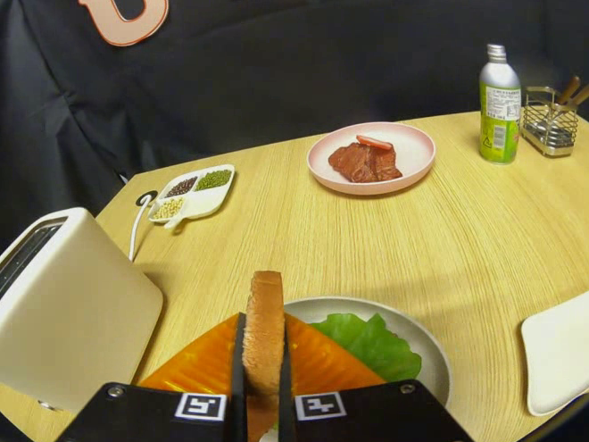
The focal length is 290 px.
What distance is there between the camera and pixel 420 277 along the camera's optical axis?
0.278 m

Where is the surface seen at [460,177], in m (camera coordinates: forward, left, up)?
(0.391, -0.254, 0.070)

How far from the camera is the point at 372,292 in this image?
11.01 inches

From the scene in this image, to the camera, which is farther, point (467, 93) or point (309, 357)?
point (467, 93)

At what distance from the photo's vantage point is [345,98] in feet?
2.134

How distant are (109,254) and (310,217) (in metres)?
0.264

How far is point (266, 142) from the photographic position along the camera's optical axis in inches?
31.07

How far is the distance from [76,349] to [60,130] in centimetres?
93.3

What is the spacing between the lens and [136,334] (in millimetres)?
236

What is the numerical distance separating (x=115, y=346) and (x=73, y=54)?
3.371 ft

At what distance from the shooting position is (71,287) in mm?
178

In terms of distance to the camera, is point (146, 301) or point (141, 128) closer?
point (146, 301)

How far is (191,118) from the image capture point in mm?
775

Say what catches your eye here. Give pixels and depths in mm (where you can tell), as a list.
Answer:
- leafy greens (370,345)
- grey plate (428,365): 184 mm
- toaster (58,309): 161 mm
- wooden table (469,240): 294 mm
- wire rack (551,121)
- sausage (376,144): 442 mm

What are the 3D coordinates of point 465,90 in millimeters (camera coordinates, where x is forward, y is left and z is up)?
(560, -432, 349)

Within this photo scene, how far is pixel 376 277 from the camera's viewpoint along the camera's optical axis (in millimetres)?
294

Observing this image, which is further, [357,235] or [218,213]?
[218,213]

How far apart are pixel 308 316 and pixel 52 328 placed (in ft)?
0.707
